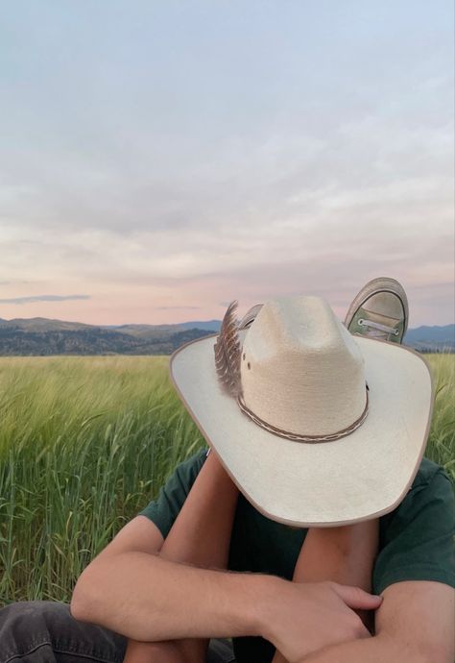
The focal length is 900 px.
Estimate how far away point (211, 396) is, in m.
1.21
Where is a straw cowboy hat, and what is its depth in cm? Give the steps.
Pixel: (307, 412)
Edges: (184, 345), (415, 472)
Size in pixels = √((415 - 184)² + (472 - 345)²) = 264 px
Physical size ≈ 32.9 cm
Distance from the camera = focal length × physical size / size in pixels = 900 × 32.9 / 264 = 112.2 cm
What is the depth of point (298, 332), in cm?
114.2
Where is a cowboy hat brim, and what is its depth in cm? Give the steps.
Pixel: (325, 464)
Edges: (199, 428), (423, 449)
Size in pixels = √((423 - 199)² + (449 - 428)²) = 225 px
Physical size ≈ 28.1 cm
Distance from the camera = focal length × physical size / size in pixels = 900 × 28.1 / 225 = 112.4 cm
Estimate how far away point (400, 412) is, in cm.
118.7
